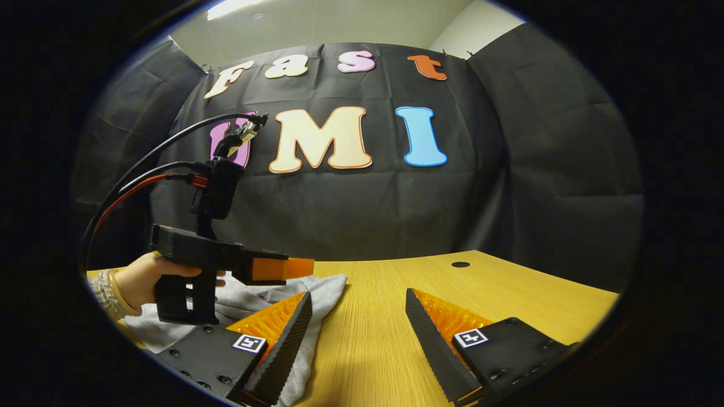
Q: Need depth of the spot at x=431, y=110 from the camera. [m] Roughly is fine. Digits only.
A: 0.69
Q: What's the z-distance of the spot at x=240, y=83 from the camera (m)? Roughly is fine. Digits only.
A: 0.69
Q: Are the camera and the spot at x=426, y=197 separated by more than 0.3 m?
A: yes
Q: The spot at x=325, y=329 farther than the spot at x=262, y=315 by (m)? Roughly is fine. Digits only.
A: 0.13
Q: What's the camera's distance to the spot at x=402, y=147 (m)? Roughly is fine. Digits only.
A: 0.67
